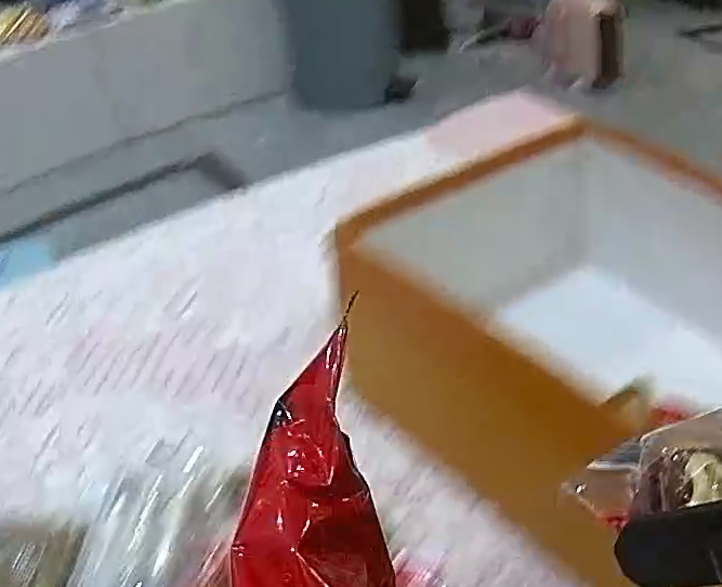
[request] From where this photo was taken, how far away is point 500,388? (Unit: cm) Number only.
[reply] 35.7
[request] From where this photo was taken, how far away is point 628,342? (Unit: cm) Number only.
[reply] 51.2
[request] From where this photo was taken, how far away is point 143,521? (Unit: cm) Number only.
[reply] 37.6
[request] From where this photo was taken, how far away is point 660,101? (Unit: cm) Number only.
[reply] 186.4
